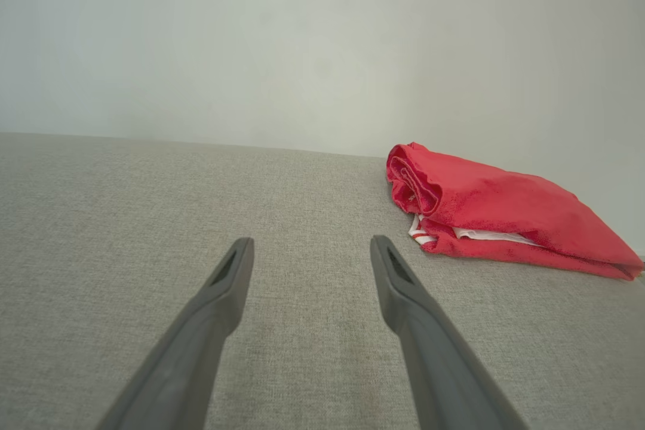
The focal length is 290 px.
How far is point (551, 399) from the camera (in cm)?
15.3
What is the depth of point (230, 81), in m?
0.476
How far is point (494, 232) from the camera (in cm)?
23.5
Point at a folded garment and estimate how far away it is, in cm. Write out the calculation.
Location: (501, 209)
Edges: (391, 189), (639, 257)
Size in the image = √((639 - 391)² + (257 - 189)²) = 257 px
Actual size ≈ 22.2 cm
Depth = focal length × actual size / size in the image = 290 × 22.2 / 257 = 25.1 cm
